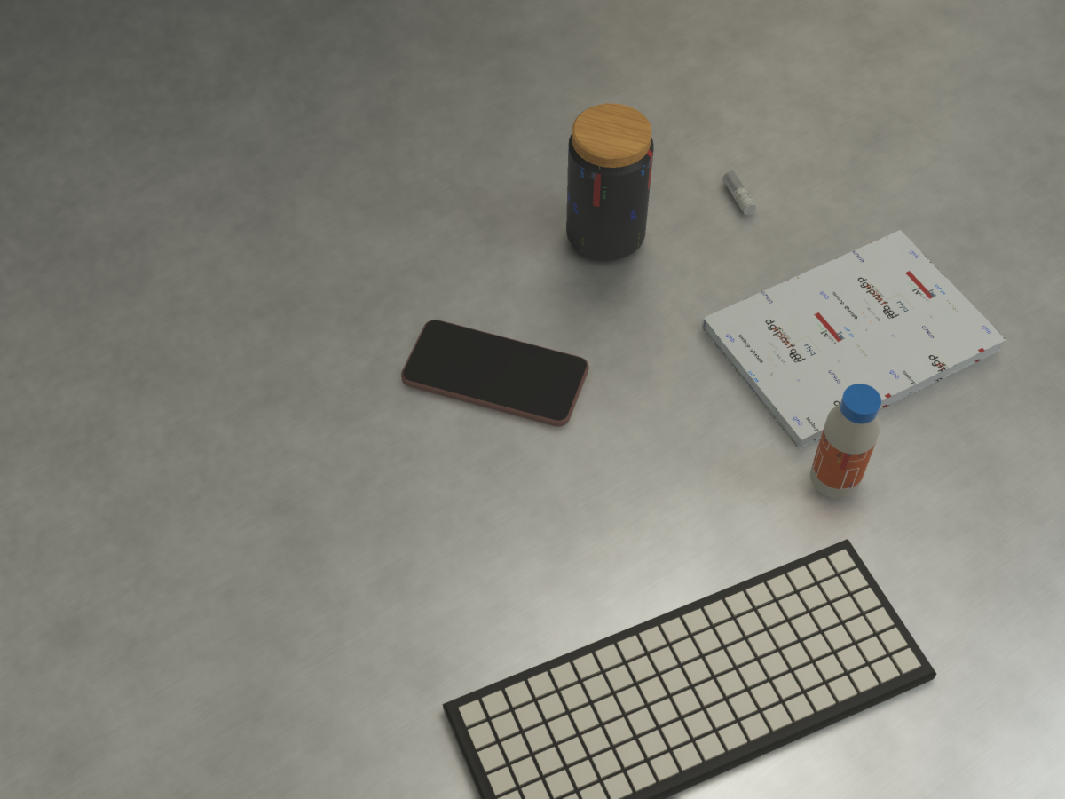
> Need to know if the phone at (495, 372) is further from the camera than the keyboard at (693, 688).
yes
> Need to know if pixel (852, 119) is further from the camera than pixel (1013, 417).
yes
> Need to know if pixel (79, 719) is further from the camera than the jar at (609, 181).
no
> Depth to the battery at (739, 193), please. Give it in m. Number only.
1.31
> What is the distance between the camera and pixel (791, 194) in m? Number only.
1.33
> What's the distance to pixel (857, 268) from the camera position in m? Number only.
1.25
> The battery at (739, 193) from the phone at (495, 372), distance in m? Number only.
0.32
> What's the depth of pixel (658, 101) in this frame in m? Number only.
1.41
